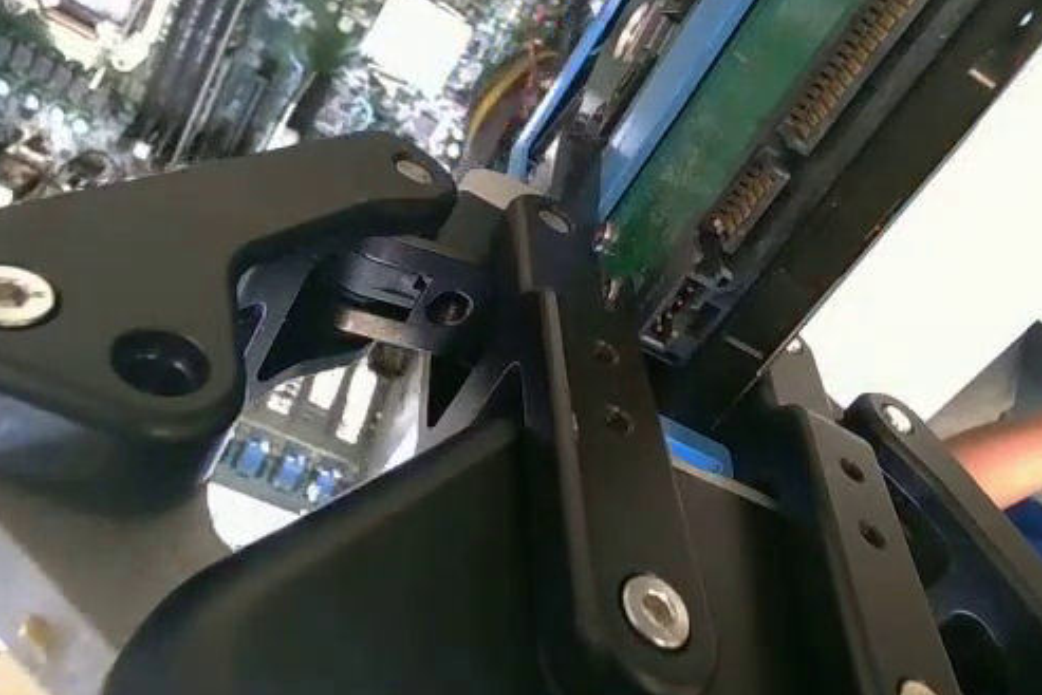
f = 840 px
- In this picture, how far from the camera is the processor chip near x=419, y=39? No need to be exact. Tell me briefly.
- The processor chip near x=419, y=39 is at a depth of 45 cm.
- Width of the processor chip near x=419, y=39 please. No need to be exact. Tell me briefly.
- To grasp the processor chip near x=419, y=39, the gripper must open about 5 cm.
